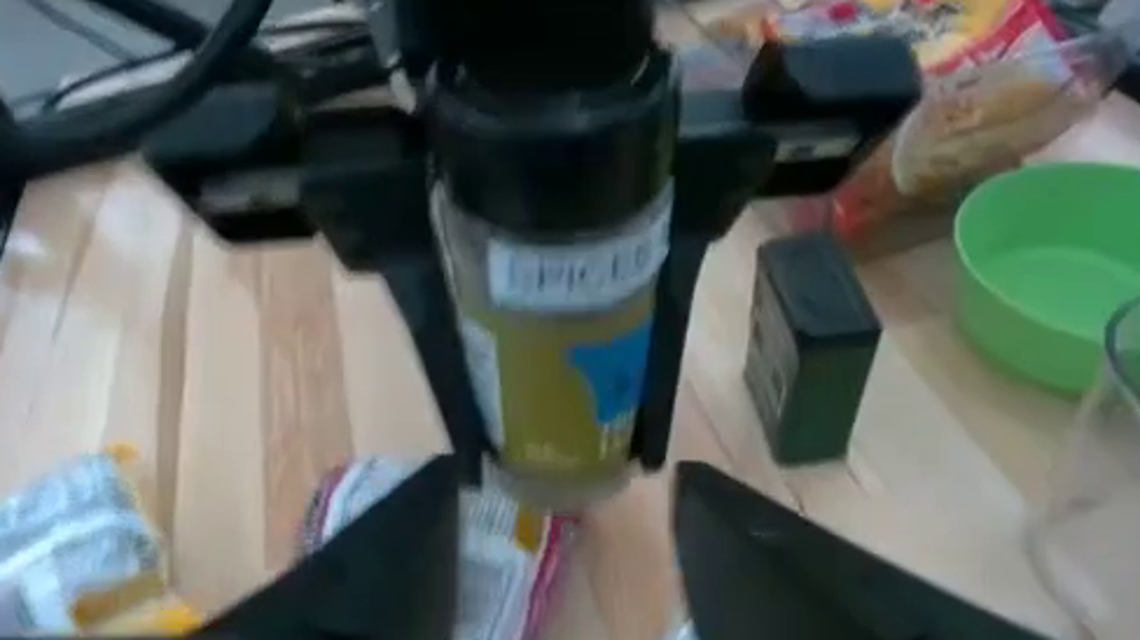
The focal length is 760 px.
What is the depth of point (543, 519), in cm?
29.8
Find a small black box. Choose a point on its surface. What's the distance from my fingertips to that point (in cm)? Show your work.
Where the fingertips would meet: pixel (575, 490), depth: about 10.9 cm
Small black box: pixel (816, 344), depth: about 27.0 cm
Ahead = object depth - fingertip depth = 27.0 - 10.9 = 16.1 cm
Right of the fingertips: about 10.2 cm
Down from the fingertips: about -2.4 cm
Distance = sqrt(ahead^2 + right^2 + down^2) = sqrt(16.1^2 + 10.2^2 + (-2.4)^2) = 19.2 cm
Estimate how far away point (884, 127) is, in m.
0.185
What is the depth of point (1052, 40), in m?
0.356
